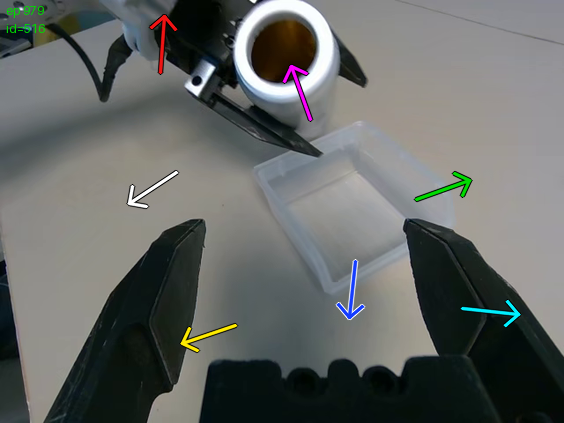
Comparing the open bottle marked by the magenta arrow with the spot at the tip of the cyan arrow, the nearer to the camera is the spot at the tip of the cyan arrow.
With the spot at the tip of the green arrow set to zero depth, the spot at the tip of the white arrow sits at 4 centimeters.
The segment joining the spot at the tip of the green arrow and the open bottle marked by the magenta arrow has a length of 17 centimeters.
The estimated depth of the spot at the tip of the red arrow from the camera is 20 centimeters.
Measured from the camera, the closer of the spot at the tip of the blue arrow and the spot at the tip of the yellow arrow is the spot at the tip of the yellow arrow.
